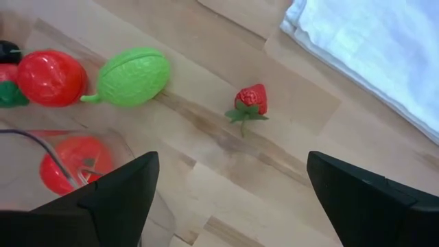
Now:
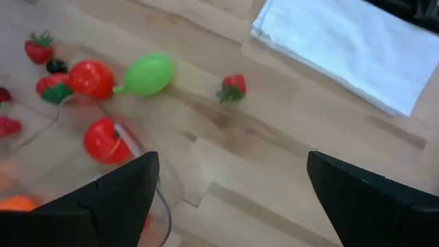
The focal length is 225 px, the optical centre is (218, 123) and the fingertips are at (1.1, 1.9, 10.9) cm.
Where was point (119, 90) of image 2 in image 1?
[90, 99]
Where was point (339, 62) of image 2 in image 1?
[400, 79]
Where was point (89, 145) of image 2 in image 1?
[47, 175]
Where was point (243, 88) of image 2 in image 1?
[263, 106]
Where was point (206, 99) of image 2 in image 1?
[211, 113]
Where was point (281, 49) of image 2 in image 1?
[322, 54]
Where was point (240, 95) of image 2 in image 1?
[259, 115]
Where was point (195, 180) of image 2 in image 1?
[190, 213]
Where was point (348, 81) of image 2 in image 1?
[407, 109]
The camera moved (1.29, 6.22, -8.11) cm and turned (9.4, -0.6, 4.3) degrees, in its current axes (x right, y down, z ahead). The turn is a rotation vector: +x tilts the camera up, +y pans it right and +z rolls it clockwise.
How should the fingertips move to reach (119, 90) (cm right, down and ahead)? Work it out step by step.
Match in image 1: (90, 99)
Lens distortion: small
Corrected for the turn = (90, 99) rotated by (-9.4, 0.6, -4.3) degrees = (93, 146)
Shift in y = 146 − 90 = 56 px
Pixels from centre = 146 − 123 = 23 px
Depth = (focal length × move down − pixels from centre × move ahead) / shift = (225 × 6.22 − 23 × (-8.11)) / 56 = (1399.5 − (-186.53)) / 56 = 1586.03 / 56 = 28.3 cm
Right of the camera = (x − centre x) × depth / focal length = (119 − 218) × 28.3 / 225 = -12.5 cm
Down from the camera = (y − centre y) × depth / focal length = (90 − 123) × 28.3 / 225 = -4.2 cm
From the fingertips = (right, down, depth) − fingertips = (-12.5, -4.2, 28.3) − (1.1, 1.9, 10.9) = (-13.6, -6.1, 17.4) cm
Between the fingers? no
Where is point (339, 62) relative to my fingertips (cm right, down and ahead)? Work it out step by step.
Match in image 1: (400, 79)
Lens distortion: small
Corrected for the turn = (400, 79) rotated by (-9.4, 0.6, -4.3) degrees = (397, 103)
Shift in x = 397 − 339 = 58 px
Pixels from centre = 397 − 218 = 179 px
Depth = (focal length × move right − pixels from centre × move ahead) / shift = (225 × 1.29 − 179 × (-8.11)) / 58 = (290.25 − (-1451.69)) / 58 = 1741.94 / 58 = 30.0 cm
Right of the camera ≈ 16.4 cm
Down from the camera ≈ -8.2 cm
From the fingertips = (right, down, depth) − fingertips = (16.4, -8.2, 30.0) − (1.1, 1.9, 10.9) = (15.3, -10.1, 19.1) cm
Between the fingers? no
